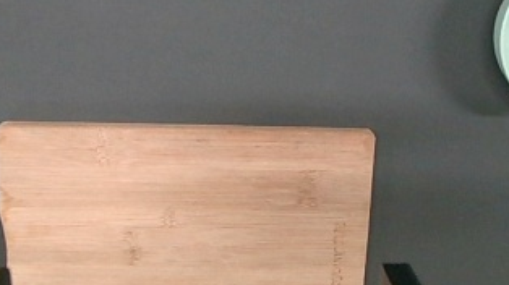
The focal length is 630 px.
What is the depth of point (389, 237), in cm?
58.6
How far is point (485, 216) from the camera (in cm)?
58.6
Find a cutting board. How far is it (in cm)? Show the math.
Position in the image: (174, 248)
Edges: (7, 245), (365, 249)
Size in the image = √((365 - 7)² + (249 - 245)²) = 358 px
Real size ≈ 32.3 cm
Distance from the camera = focal length · real size / size in the image = 630 · 32.3 / 358 = 56.8 cm
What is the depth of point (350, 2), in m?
0.544
